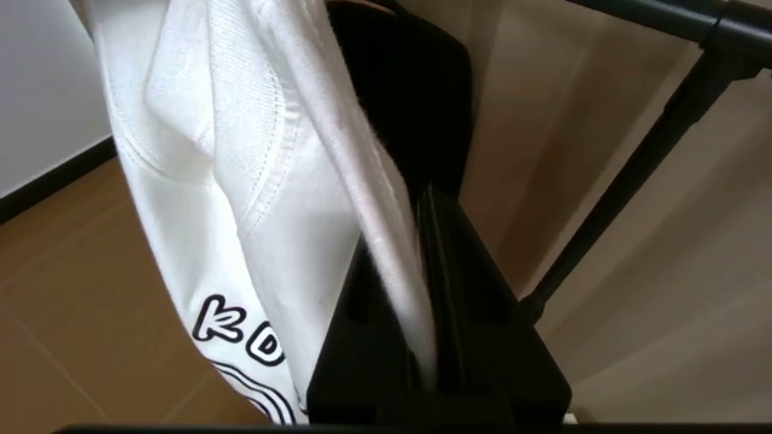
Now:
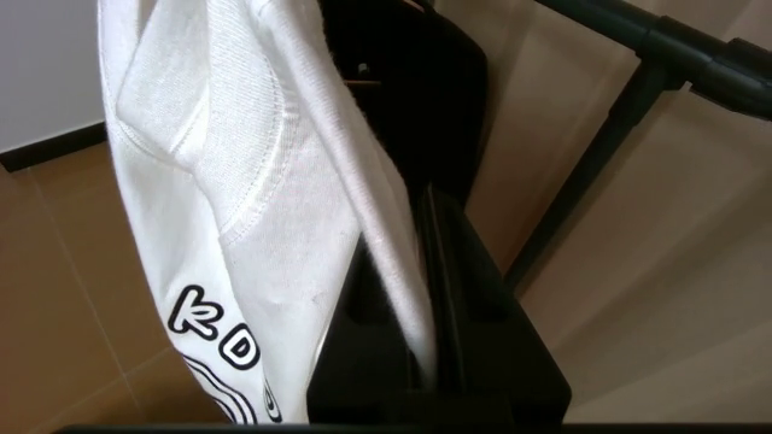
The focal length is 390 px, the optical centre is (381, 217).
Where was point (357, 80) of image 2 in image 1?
hidden
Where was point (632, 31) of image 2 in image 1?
[697, 23]
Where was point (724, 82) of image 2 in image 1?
out of view
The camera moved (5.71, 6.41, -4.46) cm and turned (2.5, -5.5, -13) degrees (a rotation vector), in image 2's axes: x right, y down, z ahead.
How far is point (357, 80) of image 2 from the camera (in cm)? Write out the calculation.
Match in image 1: hidden, so can't triangulate
Depth ≈ 56.1 cm
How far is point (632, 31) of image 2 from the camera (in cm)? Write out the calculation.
Match in image 1: (697, 23)
Lens distortion: too large to triangulate
Depth ≈ 24.6 cm
